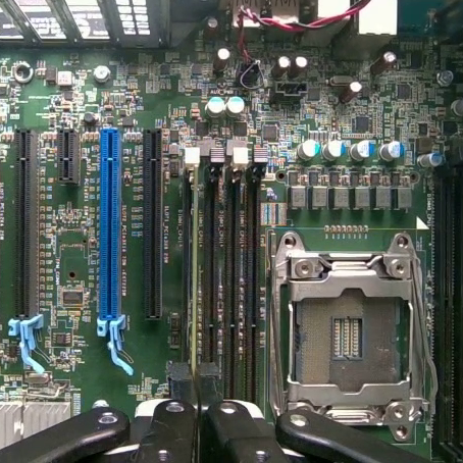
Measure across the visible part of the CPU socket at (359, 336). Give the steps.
Actual size ≈ 7.5 cm
Edge pixels: (270, 335), (420, 337)
Size in the image = √((420 − 270)² + (337 − 335)²) = 150 px
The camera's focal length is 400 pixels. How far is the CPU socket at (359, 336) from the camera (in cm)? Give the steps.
Distance from the camera = focal length × actual size / size in the image = 400 × 7.5 / 150 = 20.0 cm
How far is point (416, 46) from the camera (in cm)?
20.0
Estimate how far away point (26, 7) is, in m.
0.168
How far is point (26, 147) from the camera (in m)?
0.191
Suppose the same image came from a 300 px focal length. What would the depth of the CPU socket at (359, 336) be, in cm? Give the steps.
Distance from the camera = focal length × actual size / size in the image = 300 × 7.5 / 150 = 15.0 cm
